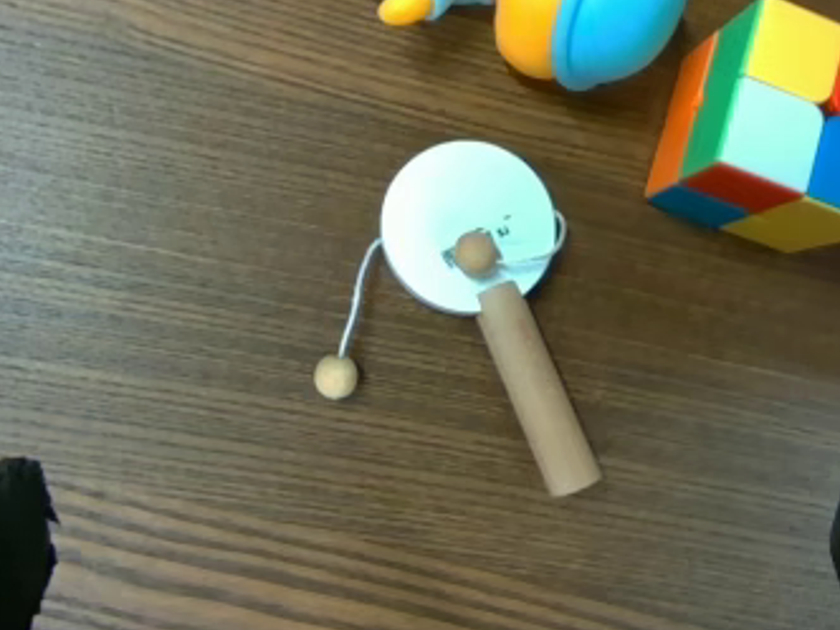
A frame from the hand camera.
Someone faces the lens and wants the wooden handle. Starting from the colour cube at 785,145, which way should they reach, their right or left?
right
Cropping slivers off the image's upper edge, which object is lost sooner, the colour cube at 785,145 or the wooden handle?
the colour cube
Would shifting the wooden handle a little to the right in the picture bring it closer to the colour cube at 785,145 there?
yes
